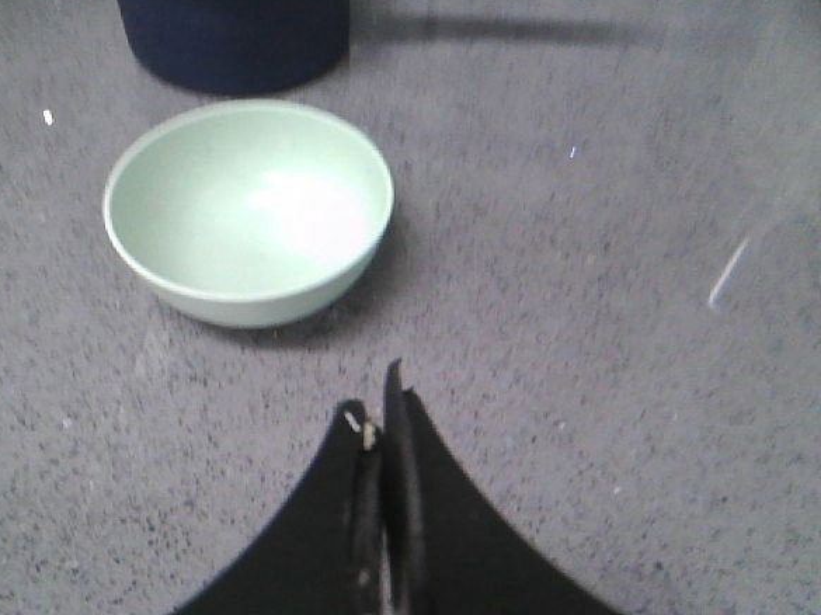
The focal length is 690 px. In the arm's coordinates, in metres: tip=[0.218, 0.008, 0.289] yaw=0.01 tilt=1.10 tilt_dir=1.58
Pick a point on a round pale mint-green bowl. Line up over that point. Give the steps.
Round pale mint-green bowl: at (249, 208)
Going straight down, the gripper lands: below the image
Gap right in the image ≈ -0.073 m
Gap up in the image ≈ 0.232 m
Image right, in the arm's axes = (cos(yaw), sin(yaw)) = (cos(0.01), sin(0.01)) = (1.000, 0.010)
Image up, in the arm's axes = (-sin(yaw), cos(yaw)) = (-0.010, 1.000)
Move = gap right × image right + gap up × image up = -0.073 × (1.000, 0.010) + 0.232 × (-0.010, 1.000) = (-0.075, 0.231) m
Target = tip + move = (0.218, 0.008) + (-0.075, 0.231) = (0.143, 0.239) m
Distance to move = √((-0.075)² + 0.231²) = 0.243 m
Lined up before the move (within 0.02 m)? 0.243 ≥ 0.02, so no
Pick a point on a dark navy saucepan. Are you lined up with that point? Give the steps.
Dark navy saucepan: at (223, 17)
Going straight down, the gripper lands: below the image
Gap right in the image ≈ -0.089 m
Gap up in the image ≈ 0.327 m
Image right, in the arm's axes = (cos(yaw), sin(yaw)) = (cos(0.01), sin(0.01)) = (1.000, 0.010)
Image up, in the arm's axes = (-sin(yaw), cos(yaw)) = (-0.010, 1.000)
Move = gap right × image right + gap up × image up = -0.089 × (1.000, 0.010) + 0.327 × (-0.010, 1.000) = (-0.092, 0.326) m
Target = tip + move = (0.218, 0.008) + (-0.092, 0.326) = (0.126, 0.334) m
Distance to move = √((-0.092)² + 0.326²) = 0.339 m
Lined up (within 0.02 m)? 0.339 ≥ 0.02, so no
